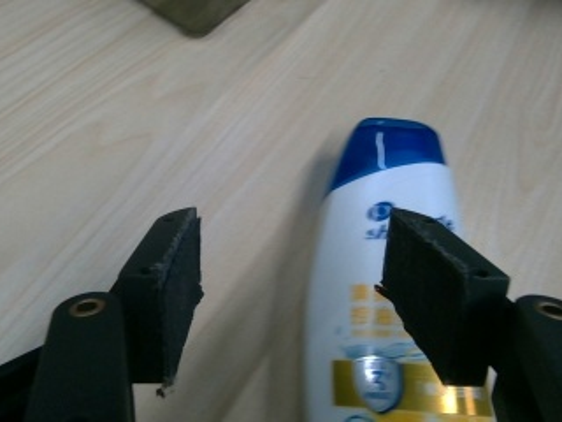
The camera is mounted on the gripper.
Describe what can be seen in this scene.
A white bottle with a blue cap and gold markings lies on a pale wood-grain surface. Two black gripper fingers reach in from the bottom, with the right one covering part of the bottle. The corner of a dark, olive-coloured object shows at the top edge.
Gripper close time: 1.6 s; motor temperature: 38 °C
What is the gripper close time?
The gripper close time is 1.6 s.
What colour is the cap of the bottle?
The cap is blue.
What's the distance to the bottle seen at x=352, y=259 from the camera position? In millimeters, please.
around 138 millimeters
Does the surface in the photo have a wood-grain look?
Yes, it does.
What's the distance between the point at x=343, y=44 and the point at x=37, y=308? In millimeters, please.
around 208 millimeters
